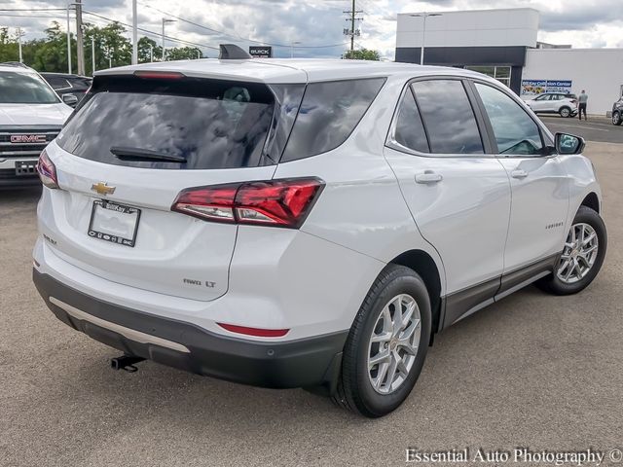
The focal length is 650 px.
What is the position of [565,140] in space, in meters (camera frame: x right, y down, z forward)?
(1.93, -0.71, 4.98)

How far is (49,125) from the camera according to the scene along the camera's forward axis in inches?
342

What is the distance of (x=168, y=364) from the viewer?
291 centimetres

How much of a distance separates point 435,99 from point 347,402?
1.80m

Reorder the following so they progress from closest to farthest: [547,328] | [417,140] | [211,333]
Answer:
[211,333] → [417,140] → [547,328]

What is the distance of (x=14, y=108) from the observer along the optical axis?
9.09 meters

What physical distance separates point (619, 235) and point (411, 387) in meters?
5.31

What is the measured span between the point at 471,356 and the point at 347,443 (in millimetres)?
1371

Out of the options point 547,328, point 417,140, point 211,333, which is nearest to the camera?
point 211,333

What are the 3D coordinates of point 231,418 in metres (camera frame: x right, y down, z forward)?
(-0.41, 0.95, 3.35)

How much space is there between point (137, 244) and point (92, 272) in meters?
0.36

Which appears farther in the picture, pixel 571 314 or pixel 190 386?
pixel 571 314

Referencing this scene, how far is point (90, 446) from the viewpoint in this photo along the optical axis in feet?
10.1

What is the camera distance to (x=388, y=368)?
3.36 meters

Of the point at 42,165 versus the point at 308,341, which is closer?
the point at 308,341

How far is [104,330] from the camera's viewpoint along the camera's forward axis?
10.0 feet

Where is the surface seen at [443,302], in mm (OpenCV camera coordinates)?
(751, 391, 3717)

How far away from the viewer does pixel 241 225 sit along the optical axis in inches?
105

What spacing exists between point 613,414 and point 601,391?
0.28 metres

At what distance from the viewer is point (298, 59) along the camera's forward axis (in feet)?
11.6

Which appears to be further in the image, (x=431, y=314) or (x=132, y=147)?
(x=431, y=314)

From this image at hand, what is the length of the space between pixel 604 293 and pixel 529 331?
1.30 m

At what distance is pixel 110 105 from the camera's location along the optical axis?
329 cm
